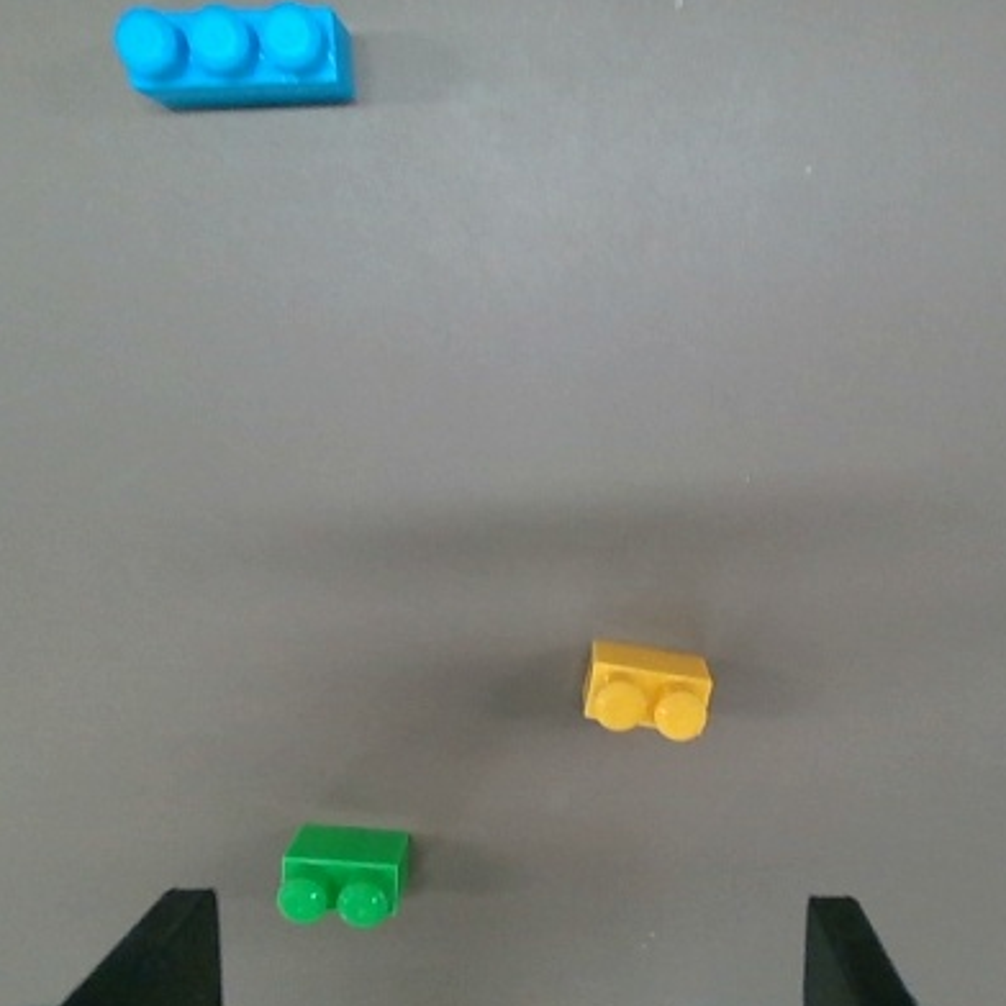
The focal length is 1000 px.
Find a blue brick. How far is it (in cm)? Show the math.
Pixel: (216, 55)
Endpoints: (122, 60), (350, 52)
Size in pixels = √((350 - 122)² + (60 - 52)²) = 228 px
Actual size ≈ 9.8 cm
Depth = focal length × actual size / size in pixels = 1000 × 9.8 / 228 = 43.0 cm
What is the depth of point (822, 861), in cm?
57.5
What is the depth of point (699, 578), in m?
0.54
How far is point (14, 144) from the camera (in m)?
0.48
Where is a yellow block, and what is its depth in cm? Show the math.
Pixel: (655, 689)
Endpoints: (586, 682), (707, 701)
Size in pixels = √((707 - 586)² + (701 - 682)²) = 122 px
Actual size ≈ 6.3 cm
Depth = focal length × actual size / size in pixels = 1000 × 6.3 / 122 = 51.6 cm
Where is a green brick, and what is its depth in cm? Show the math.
Pixel: (347, 873)
Endpoints: (282, 871), (408, 882)
Size in pixels = √((408 - 282)² + (882 - 871)²) = 126 px
Actual size ≈ 6.7 cm
Depth = focal length × actual size / size in pixels = 1000 × 6.7 / 126 = 53.2 cm
